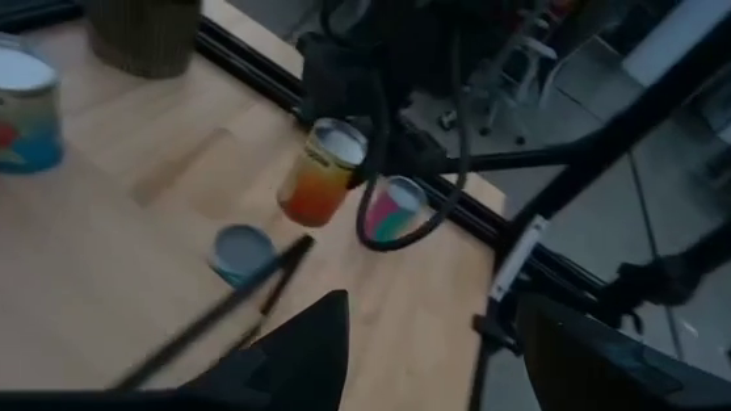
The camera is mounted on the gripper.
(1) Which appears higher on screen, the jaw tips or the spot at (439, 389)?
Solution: The jaw tips
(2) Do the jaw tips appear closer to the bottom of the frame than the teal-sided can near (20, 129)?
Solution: Yes
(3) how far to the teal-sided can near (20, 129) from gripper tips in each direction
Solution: Left: 32.6 centimetres, then up: 2.3 centimetres, then forward: 26.2 centimetres
